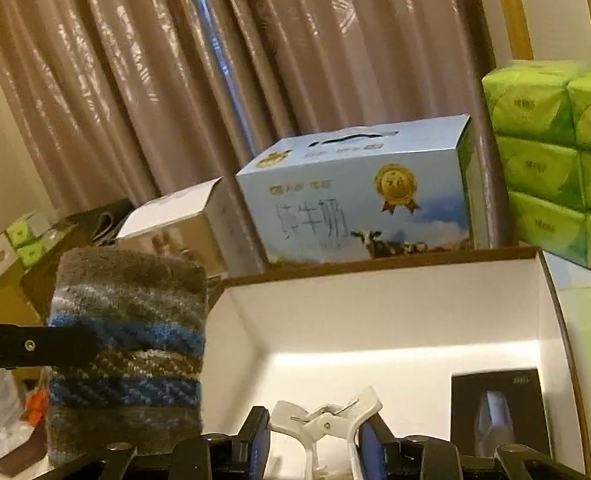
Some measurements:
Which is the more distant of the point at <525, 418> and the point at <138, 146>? The point at <138, 146>
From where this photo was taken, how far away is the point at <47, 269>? Around 44.9 inches
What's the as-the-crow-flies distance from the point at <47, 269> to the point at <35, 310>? Around 5.5 inches
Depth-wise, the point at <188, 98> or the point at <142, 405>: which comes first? The point at <142, 405>
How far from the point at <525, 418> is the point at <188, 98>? Around 56.1 inches
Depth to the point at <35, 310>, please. Around 41.3 inches
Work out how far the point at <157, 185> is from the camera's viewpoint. Around 64.0 inches
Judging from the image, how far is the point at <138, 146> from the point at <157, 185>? Around 6.7 inches
